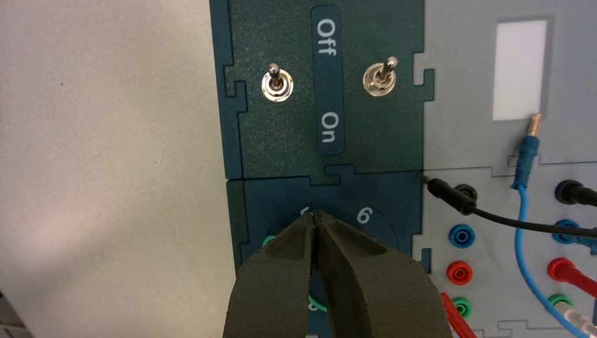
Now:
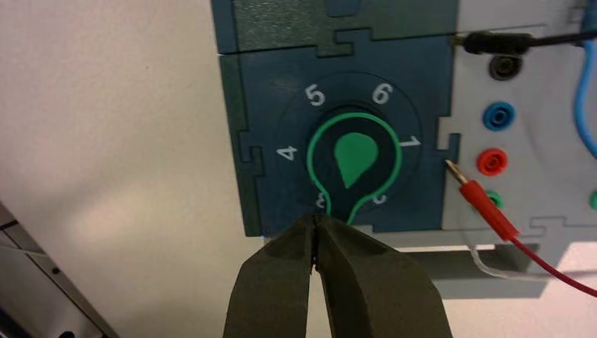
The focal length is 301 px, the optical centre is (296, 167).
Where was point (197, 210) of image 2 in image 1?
[192, 292]
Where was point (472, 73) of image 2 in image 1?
[437, 202]
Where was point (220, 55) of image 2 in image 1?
[227, 180]
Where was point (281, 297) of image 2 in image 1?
on the gripper
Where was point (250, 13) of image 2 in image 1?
[254, 150]
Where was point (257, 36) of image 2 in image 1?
[259, 167]
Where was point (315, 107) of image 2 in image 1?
hidden
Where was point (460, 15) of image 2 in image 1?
[425, 157]
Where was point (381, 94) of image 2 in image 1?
[363, 215]
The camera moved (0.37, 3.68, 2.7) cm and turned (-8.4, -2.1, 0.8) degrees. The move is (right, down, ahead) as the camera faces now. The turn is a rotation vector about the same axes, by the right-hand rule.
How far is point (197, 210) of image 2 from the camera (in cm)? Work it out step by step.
Match in image 1: (192, 292)
Lens distortion: small
Without the rotation = (192, 292) rotated by (8.4, 2.1, -0.8) degrees = (210, 243)
Shift in y = 243 - 210 = 33 px
Pixels from centre = 243 - 167 = 76 px
Depth = (focal length * move down - pixels from centre * move ahead) / shift = (301 * 3.68 - 76 * 2.7) / 33 = (1107.68 - 205.2) / 33 = 902.48 / 33 = 27.3 cm
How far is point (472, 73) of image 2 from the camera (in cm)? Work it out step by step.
Match in image 1: (437, 202)
Lens distortion: small
Without the rotation = (437, 202) rotated by (8.4, 2.1, -0.8) degrees = (450, 156)
Shift in y = 156 - 73 = 83 px
Pixels from centre = 156 - 167 = -11 px
Depth = (focal length * move down - pixels from centre * move ahead) / shift = (301 * 3.68 - (-11) * 2.7) / 83 = (1107.68 - (-29.7)) / 83 = 1137.38 / 83 = 13.7 cm
